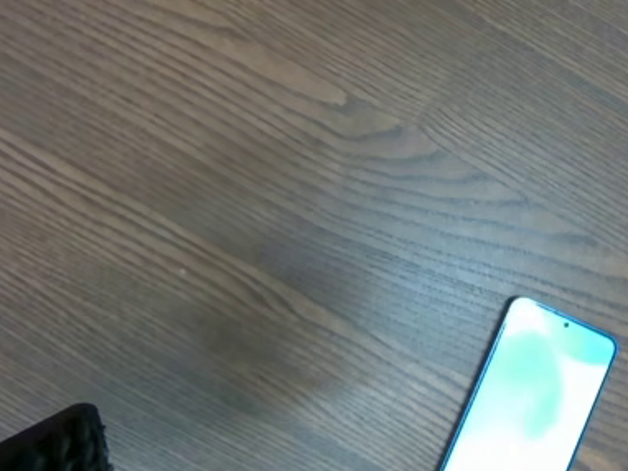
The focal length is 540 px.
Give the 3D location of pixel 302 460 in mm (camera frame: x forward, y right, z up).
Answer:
(325, -7, -137)

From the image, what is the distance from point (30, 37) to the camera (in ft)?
1.122

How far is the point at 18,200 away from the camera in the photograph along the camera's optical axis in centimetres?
33.6

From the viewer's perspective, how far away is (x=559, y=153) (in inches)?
13.24

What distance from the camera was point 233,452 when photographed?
32.6 cm

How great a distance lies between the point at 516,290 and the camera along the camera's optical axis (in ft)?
1.085

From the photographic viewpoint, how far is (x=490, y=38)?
1.119 feet

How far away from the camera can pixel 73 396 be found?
12.93 inches

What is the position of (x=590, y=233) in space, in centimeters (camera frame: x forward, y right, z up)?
(33.3, 18.1, 0.2)

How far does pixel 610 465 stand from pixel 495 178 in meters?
0.200

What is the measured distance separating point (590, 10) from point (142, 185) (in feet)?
1.024

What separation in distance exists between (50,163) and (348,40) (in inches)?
7.75

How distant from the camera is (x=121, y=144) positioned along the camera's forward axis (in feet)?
1.108

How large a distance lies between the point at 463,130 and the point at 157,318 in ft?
0.731

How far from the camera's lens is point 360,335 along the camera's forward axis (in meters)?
0.329

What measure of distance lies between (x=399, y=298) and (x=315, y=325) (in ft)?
0.179

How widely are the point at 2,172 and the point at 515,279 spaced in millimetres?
320

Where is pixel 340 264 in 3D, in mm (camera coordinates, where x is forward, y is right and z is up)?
(332, 17, -18)

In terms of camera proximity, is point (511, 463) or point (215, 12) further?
point (215, 12)
